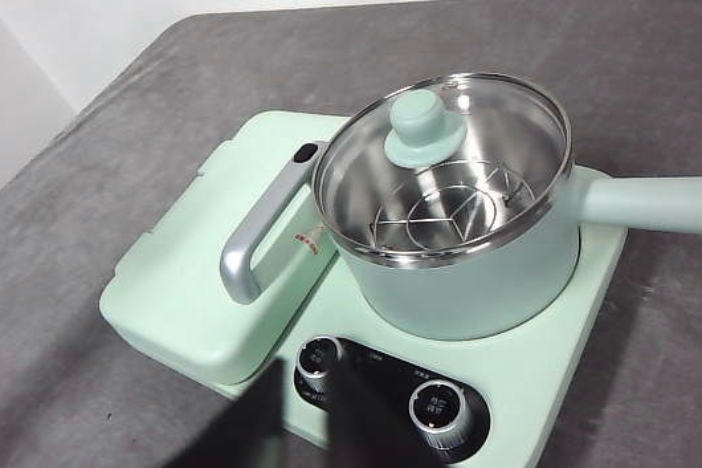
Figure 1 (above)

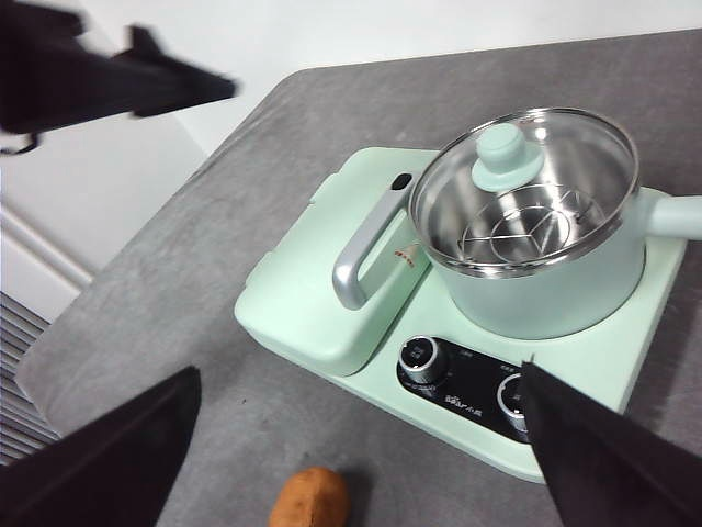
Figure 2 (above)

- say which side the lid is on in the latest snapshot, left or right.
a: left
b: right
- b
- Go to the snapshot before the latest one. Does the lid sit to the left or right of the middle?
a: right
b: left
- a
